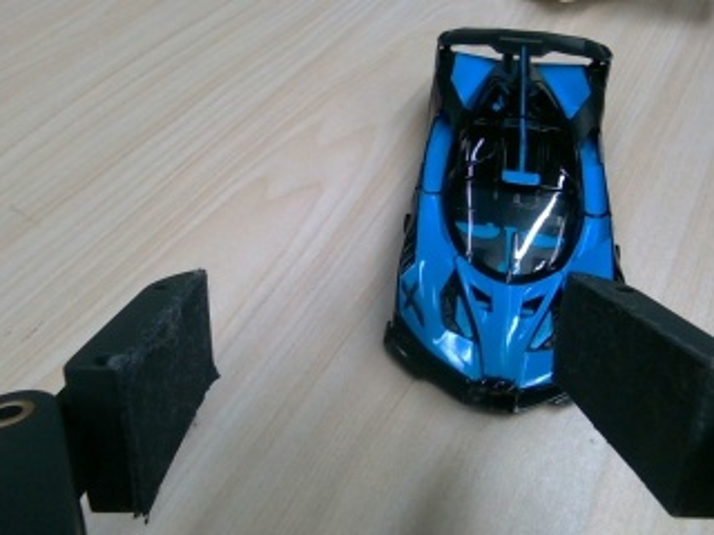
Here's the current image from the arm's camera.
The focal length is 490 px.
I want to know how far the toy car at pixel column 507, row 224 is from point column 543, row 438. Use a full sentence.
A straight line from the toy car at pixel column 507, row 224 to point column 543, row 438 would be 6.5 centimetres long.
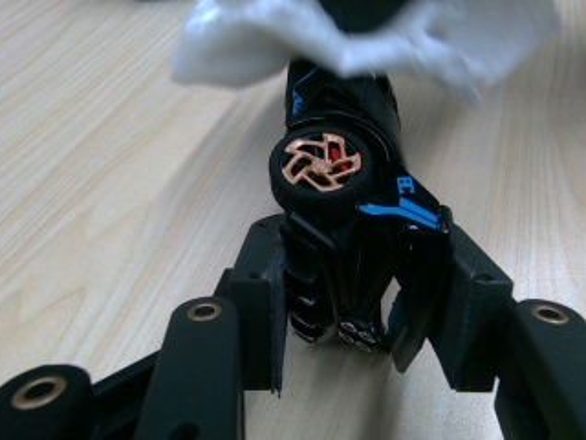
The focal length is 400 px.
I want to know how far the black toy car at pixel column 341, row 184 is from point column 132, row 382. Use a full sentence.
A straight line from the black toy car at pixel column 341, row 184 to point column 132, row 382 would be 4.7 centimetres long.
